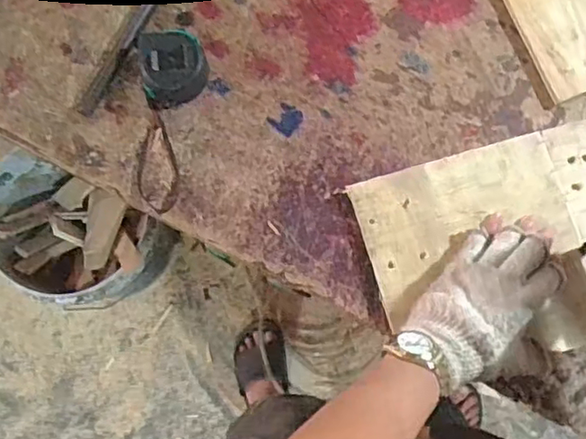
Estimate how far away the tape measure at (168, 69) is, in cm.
57.9
